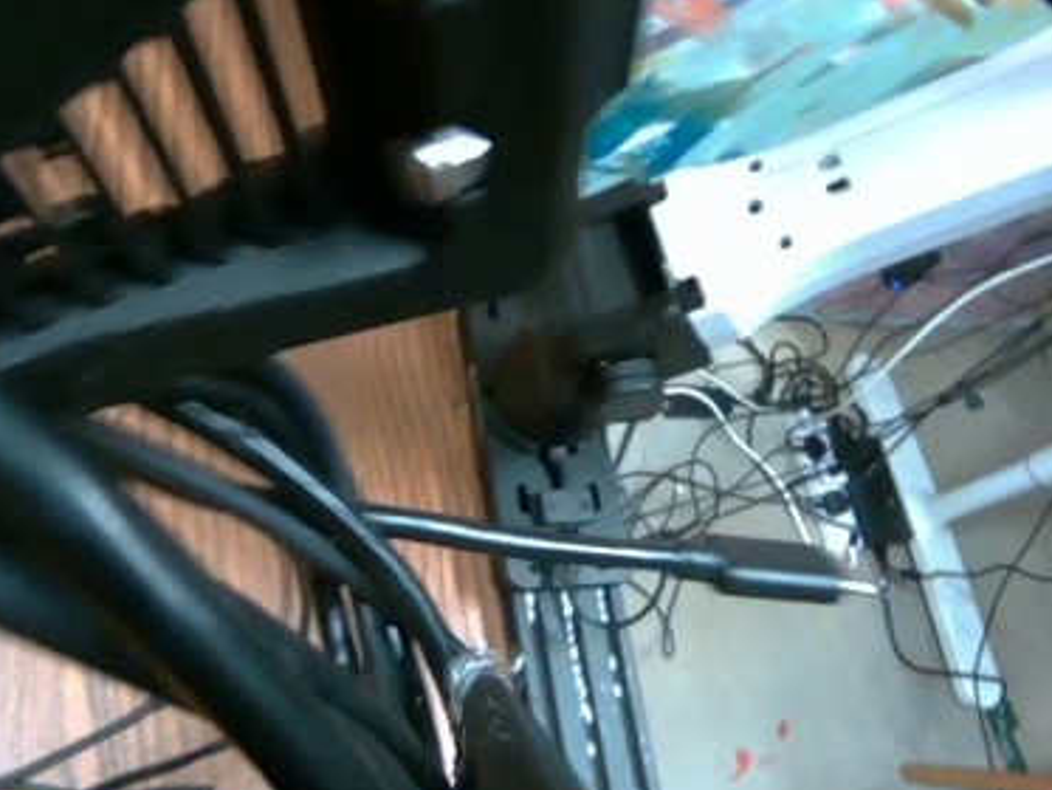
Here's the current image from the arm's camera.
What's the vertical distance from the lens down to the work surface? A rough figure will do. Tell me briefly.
The camera is at 44 cm.
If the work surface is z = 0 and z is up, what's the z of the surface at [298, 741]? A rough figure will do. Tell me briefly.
It's 37 cm up.
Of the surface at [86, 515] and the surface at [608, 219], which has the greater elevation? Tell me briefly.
The surface at [86, 515] is higher.
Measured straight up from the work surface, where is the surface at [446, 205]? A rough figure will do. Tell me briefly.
Its height is 37 cm.
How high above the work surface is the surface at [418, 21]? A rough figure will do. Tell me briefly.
It's 39 cm up.
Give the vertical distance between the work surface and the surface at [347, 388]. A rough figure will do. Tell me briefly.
It's 0 cm up.
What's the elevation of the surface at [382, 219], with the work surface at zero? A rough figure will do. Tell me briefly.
Its height is 37 cm.
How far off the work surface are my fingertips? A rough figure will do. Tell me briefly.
I'd estimate 34 cm.
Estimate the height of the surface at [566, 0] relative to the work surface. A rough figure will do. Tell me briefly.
Its height is 39 cm.
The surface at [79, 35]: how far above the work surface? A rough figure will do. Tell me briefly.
Its height is 39 cm.
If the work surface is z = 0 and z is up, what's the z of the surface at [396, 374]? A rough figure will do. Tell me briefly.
It's 0 cm up.
